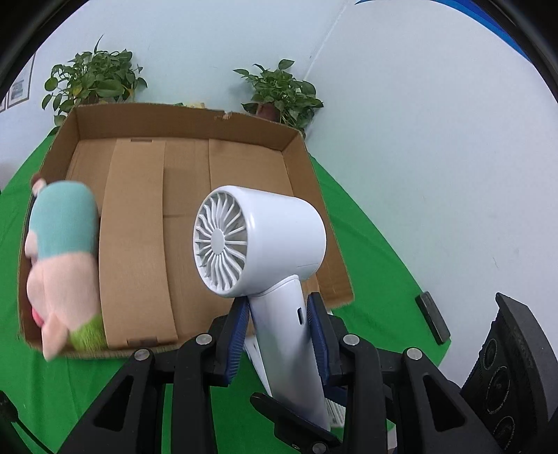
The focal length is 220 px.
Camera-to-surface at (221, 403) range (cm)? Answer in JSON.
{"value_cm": 20.3}
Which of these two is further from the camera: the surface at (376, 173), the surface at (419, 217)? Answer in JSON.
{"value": "surface at (376, 173)"}
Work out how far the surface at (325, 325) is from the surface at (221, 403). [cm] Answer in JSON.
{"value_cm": 21.9}
